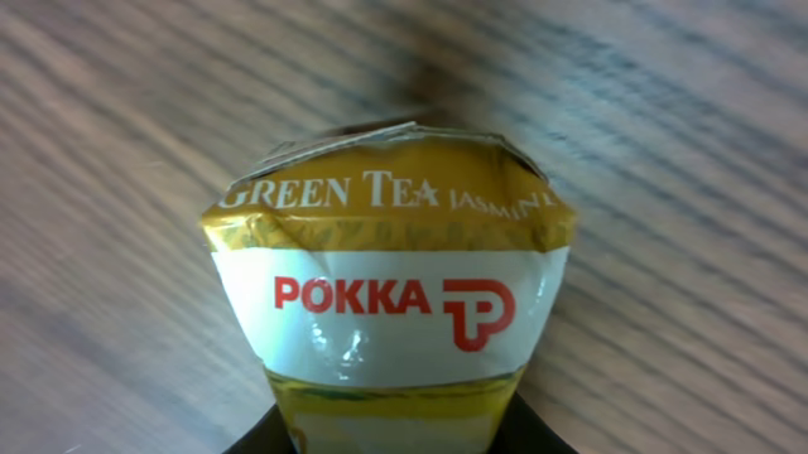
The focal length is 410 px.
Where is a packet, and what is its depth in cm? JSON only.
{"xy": [388, 233], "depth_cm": 5.8}
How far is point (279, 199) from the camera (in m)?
0.06
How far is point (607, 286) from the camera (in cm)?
10.5
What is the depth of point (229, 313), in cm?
12.0
